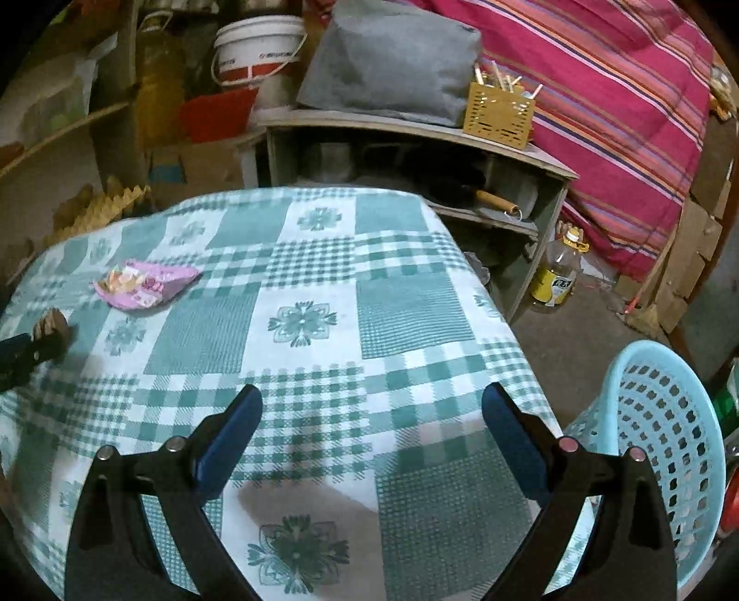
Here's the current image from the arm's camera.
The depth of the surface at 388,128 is 52 cm.
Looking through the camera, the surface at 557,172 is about 49 cm away.
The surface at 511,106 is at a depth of 46 cm.
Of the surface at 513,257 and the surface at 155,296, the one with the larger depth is the surface at 513,257.
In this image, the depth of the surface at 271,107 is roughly 68 cm.
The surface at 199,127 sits 52 cm from the camera.
